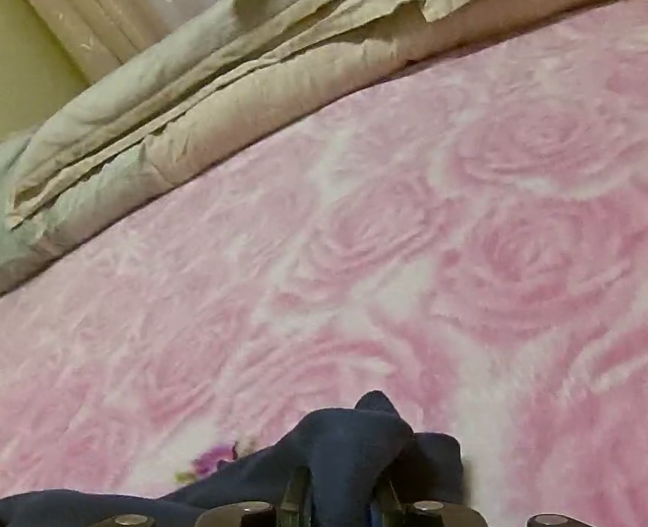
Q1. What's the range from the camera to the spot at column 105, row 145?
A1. It's about 753 mm away.

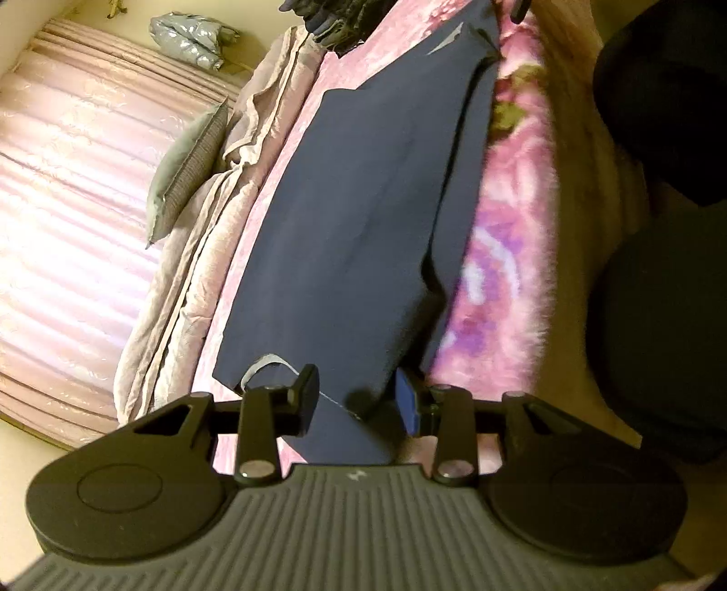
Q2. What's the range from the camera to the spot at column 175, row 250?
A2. It's about 726 mm away.

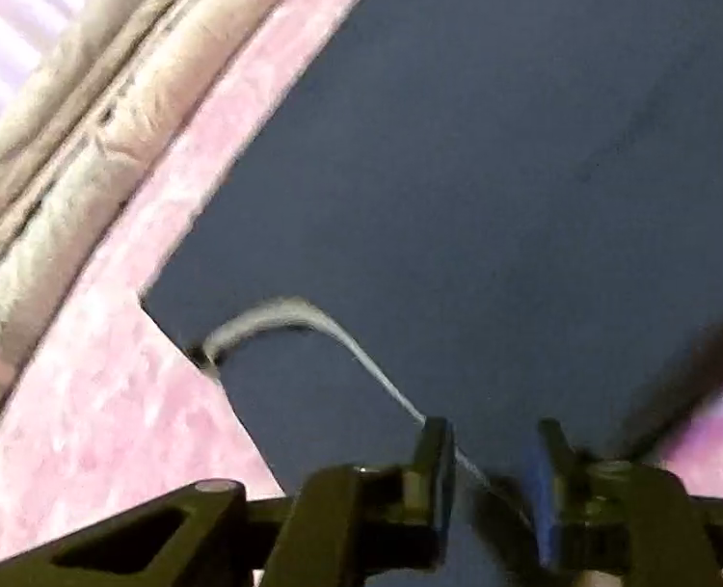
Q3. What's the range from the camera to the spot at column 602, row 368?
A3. It's about 164 mm away.

